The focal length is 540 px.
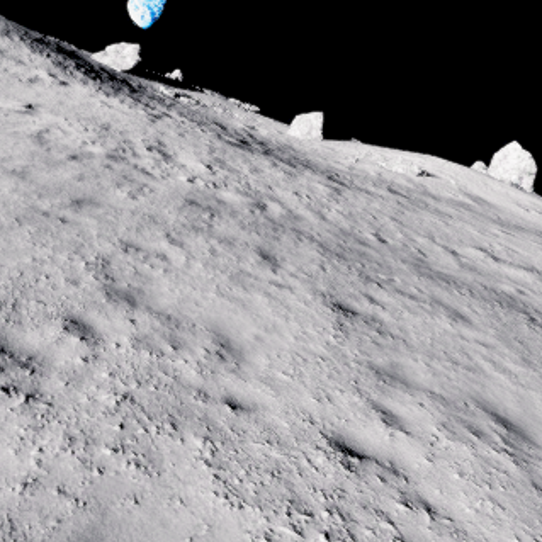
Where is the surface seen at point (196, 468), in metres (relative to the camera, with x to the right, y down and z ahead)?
(-0.66, 1.81, 5.44)

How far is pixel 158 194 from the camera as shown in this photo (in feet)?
46.4

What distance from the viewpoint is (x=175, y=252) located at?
10.7 meters

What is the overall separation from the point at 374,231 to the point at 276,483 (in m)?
12.0

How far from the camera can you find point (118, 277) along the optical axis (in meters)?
8.95

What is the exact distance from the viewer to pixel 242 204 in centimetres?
1544

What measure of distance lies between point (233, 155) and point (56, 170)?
10170 mm

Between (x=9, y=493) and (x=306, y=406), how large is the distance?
3.27 meters

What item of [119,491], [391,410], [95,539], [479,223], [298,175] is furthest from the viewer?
[479,223]

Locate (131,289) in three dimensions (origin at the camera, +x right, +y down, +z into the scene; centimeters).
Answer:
(-207, 24, 868)

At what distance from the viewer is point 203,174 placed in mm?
17810

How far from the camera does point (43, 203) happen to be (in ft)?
36.9

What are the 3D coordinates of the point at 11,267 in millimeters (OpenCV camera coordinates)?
(-3639, -104, 8298)

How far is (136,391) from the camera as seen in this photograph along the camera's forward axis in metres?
6.32

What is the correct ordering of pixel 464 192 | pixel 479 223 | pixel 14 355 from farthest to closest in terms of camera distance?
pixel 464 192
pixel 479 223
pixel 14 355

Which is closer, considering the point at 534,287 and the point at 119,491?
the point at 119,491

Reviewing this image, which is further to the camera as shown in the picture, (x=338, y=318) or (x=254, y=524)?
(x=338, y=318)

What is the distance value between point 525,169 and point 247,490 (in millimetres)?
36393

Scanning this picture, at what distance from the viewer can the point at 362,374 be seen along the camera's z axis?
7994 mm

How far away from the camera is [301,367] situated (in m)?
7.74

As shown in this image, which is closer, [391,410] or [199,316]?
[391,410]

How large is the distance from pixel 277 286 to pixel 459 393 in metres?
3.84

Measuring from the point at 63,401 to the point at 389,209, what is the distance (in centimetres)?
1708
